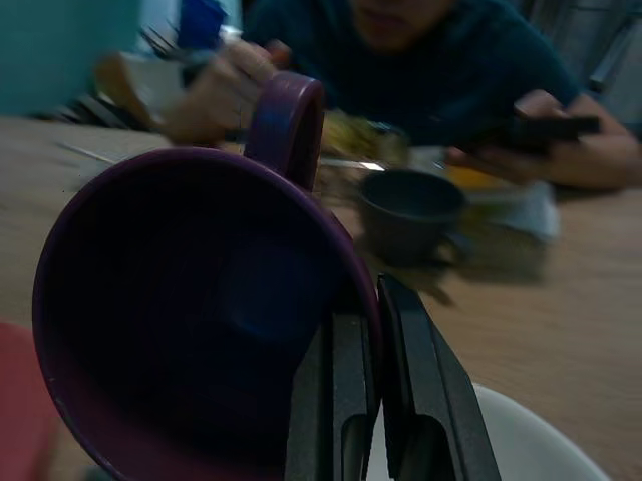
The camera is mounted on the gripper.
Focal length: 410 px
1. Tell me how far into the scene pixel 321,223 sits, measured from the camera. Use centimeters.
Its depth is about 7.6 centimeters.
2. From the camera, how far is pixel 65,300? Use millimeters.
Pixel 65,300 sits about 93 millimeters away.
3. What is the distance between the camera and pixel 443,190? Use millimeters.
That's 356 millimeters.
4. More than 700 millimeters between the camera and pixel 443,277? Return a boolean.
false
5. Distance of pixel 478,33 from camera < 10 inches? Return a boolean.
false
